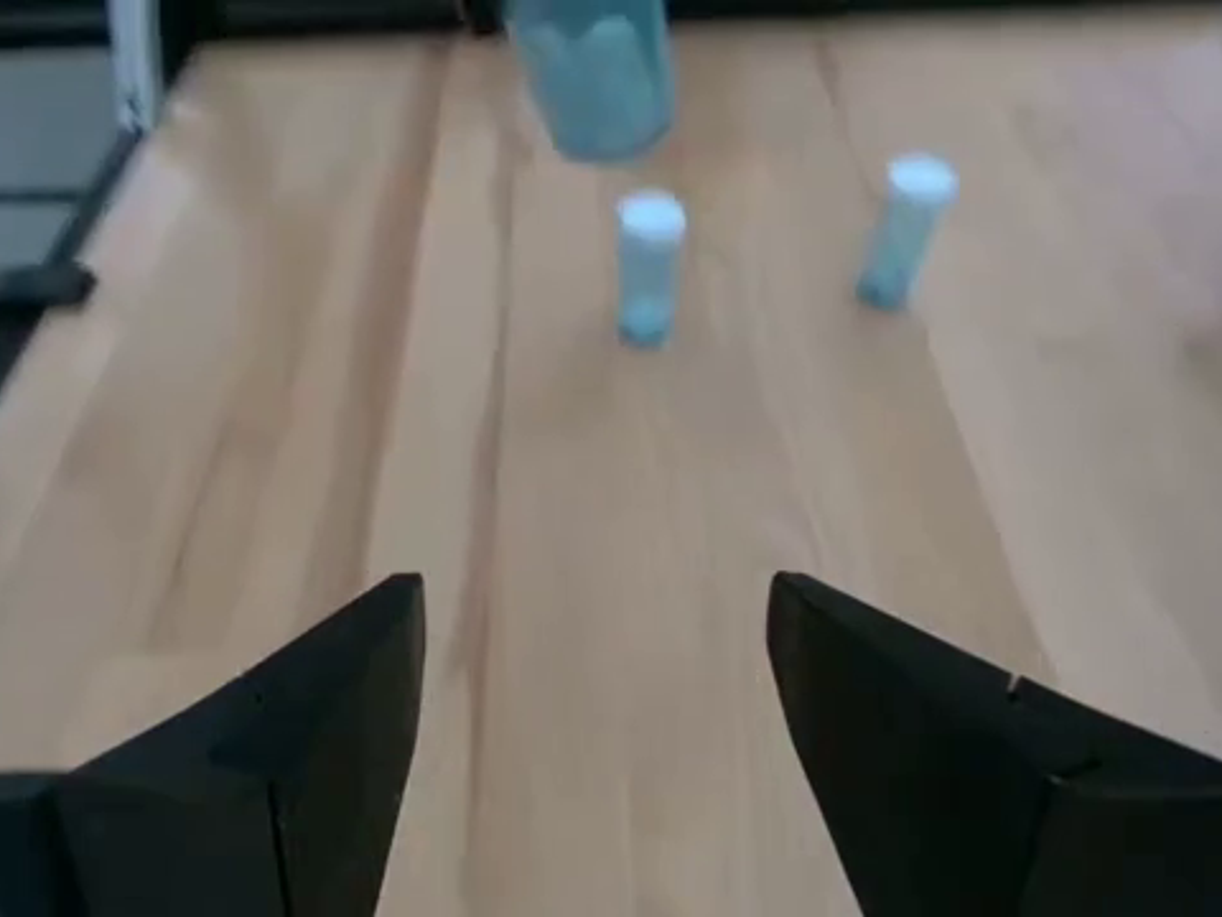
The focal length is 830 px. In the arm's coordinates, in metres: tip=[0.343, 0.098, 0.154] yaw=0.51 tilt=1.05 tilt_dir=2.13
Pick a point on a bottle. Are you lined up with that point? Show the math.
Bottle: pixel (922, 182)
Spot straight below the gripper: (601, 891)
Error right in the image: about 0.147 m
Error up in the image: about 0.249 m
Image right, in the arm's axes = (cos(yaw), sin(yaw)) = (cos(0.51), sin(0.51)) = (0.873, 0.488)
Image up, in the arm's axes = (-sin(yaw), cos(yaw)) = (-0.488, 0.873)
Move = error right * image right + error up * image up = 0.147 * (0.873, 0.488) + 0.249 * (-0.488, 0.873) = (0.007, 0.289) m
New position = tip + move = (0.343, 0.098) + (0.007, 0.289) = (0.350, 0.387) m
Distance to move = sqrt(0.007^2 + 0.289^2) = 0.289 m
Lined up (within 0.02 m)? 0.289 >= 0.02, so no
